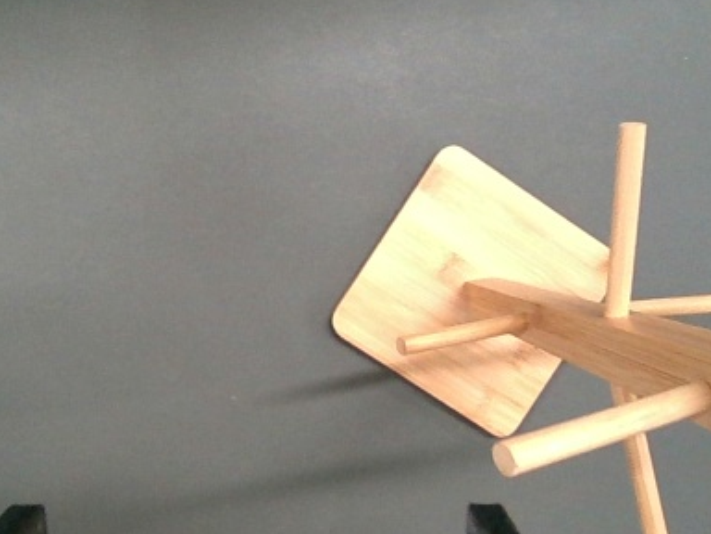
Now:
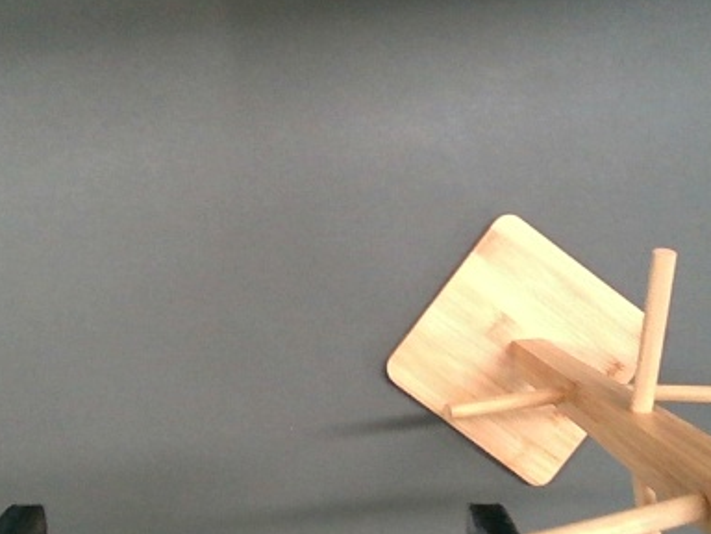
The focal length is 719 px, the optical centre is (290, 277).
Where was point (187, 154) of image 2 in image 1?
[96, 102]
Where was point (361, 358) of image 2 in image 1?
[304, 314]
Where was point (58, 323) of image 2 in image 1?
out of view
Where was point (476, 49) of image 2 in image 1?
out of view
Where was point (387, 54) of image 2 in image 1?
out of view
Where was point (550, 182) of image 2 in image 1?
[493, 110]
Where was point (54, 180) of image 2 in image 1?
out of view
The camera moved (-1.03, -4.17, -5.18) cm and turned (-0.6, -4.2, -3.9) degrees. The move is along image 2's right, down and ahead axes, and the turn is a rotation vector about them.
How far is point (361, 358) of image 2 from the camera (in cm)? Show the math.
In image 1: (304, 314)
Lens distortion: small
Corrected for the turn = (304, 314) rotated by (0.6, 4.2, 3.9) degrees = (355, 309)
Parallax in y = 309 - 358 = -49 px
Pixels from centre = 309 - 277 = 32 px
Depth = (focal length * move down - pixels from centre * move ahead) / parallax = (719 * (-4.17) - 32 * (-5.18)) / (-49) = (-2998.23 - (-165.76)) / (-49) = -2832.47 / (-49) = 57.8 cm
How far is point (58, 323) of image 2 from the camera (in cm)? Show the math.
In image 1: out of view, so can't triangulate
Depth by eye ~ 58.5 cm
